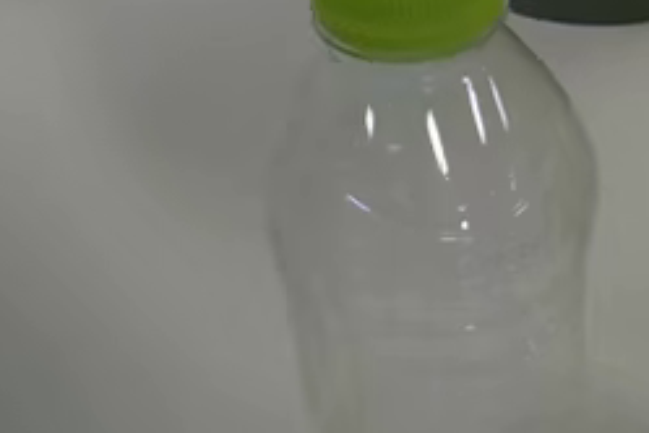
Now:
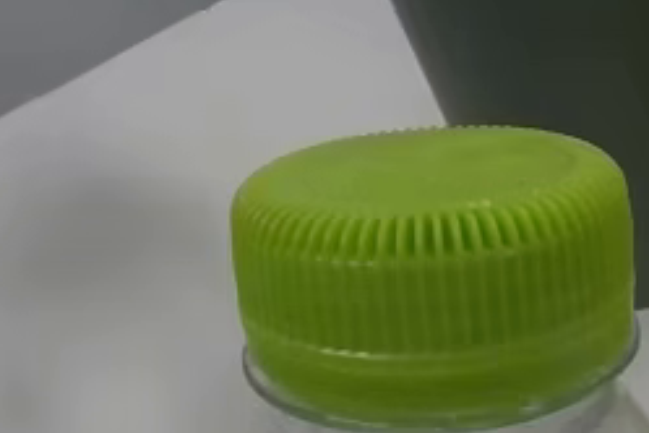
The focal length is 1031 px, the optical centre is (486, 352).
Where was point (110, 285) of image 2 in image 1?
out of view
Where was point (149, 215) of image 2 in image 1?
out of view
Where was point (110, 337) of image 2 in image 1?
out of view
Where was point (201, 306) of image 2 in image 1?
out of view
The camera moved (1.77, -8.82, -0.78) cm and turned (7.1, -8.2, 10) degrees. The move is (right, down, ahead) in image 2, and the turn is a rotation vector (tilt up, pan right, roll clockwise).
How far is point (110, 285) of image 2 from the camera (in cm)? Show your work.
Same point in image 1: out of view, so can't triangulate
Depth by eye ≈ 66.2 cm
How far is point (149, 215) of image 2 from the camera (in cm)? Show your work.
Same point in image 1: out of view, so can't triangulate
Depth by eye ≈ 71.9 cm
